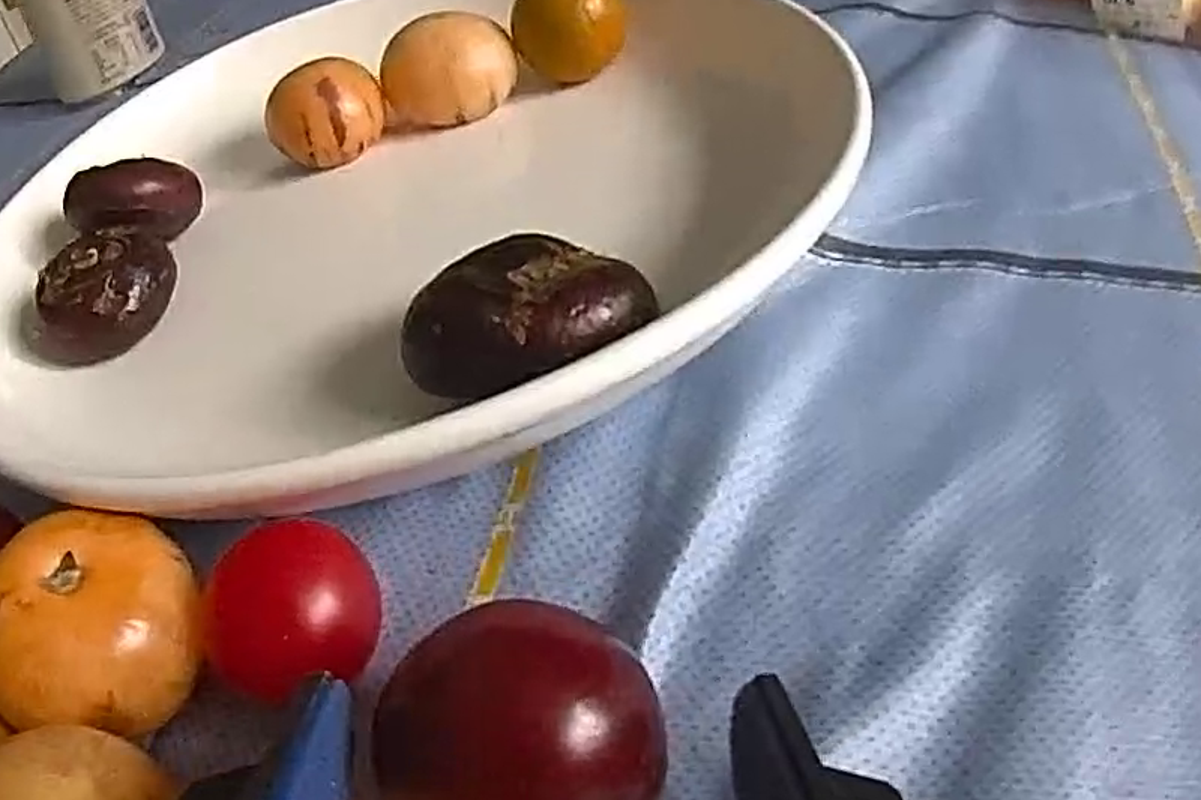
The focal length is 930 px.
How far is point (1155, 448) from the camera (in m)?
0.153
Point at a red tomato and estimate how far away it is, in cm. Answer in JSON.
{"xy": [290, 596], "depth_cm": 14.1}
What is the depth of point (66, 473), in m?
0.152
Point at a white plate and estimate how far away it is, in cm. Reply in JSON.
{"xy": [715, 149], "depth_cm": 23.4}
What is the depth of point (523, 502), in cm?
17.6
